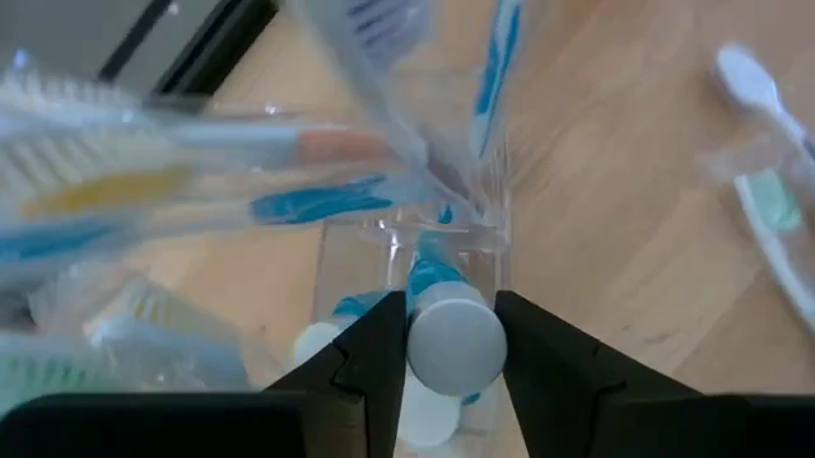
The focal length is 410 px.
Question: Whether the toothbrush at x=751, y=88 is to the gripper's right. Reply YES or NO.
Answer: YES

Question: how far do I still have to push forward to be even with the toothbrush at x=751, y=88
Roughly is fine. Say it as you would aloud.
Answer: eleven centimetres

